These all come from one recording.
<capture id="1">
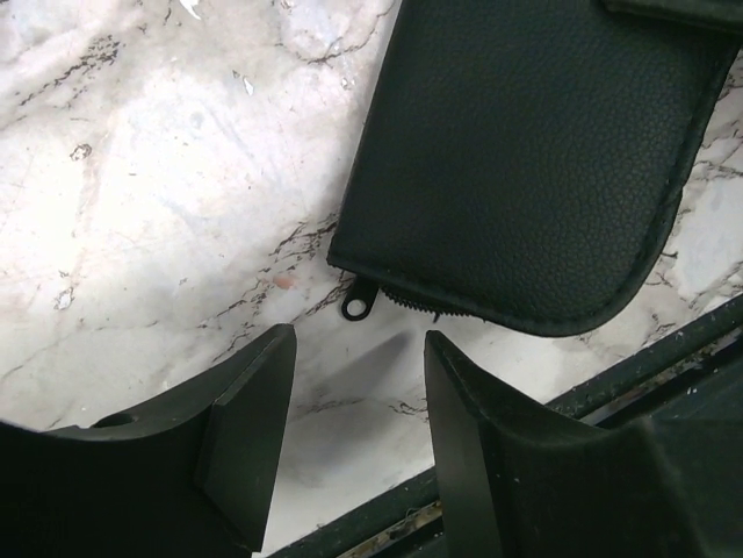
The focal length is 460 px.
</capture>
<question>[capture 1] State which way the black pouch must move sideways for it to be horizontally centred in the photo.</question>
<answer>left</answer>
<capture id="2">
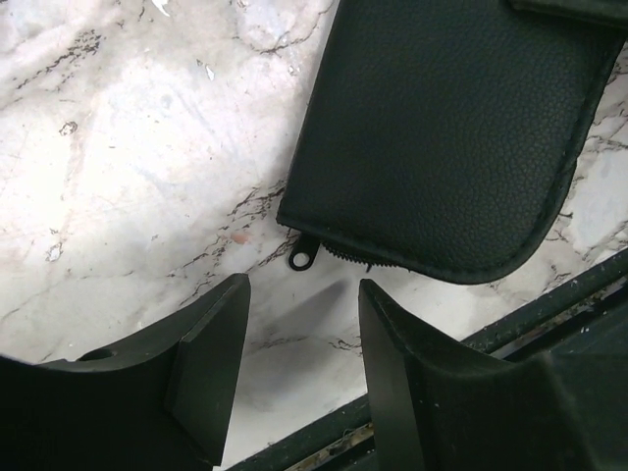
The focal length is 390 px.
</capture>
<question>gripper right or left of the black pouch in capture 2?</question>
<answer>left</answer>
